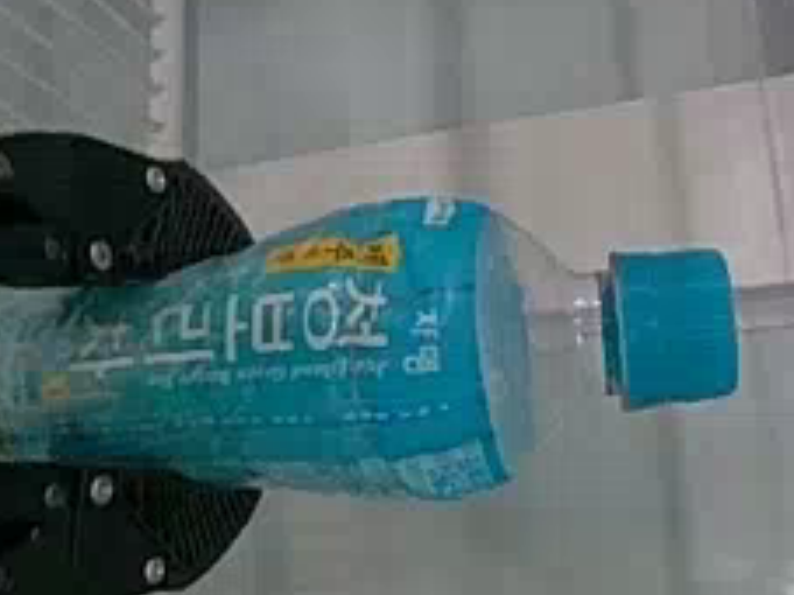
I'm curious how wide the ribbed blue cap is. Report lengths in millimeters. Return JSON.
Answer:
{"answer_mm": 23}
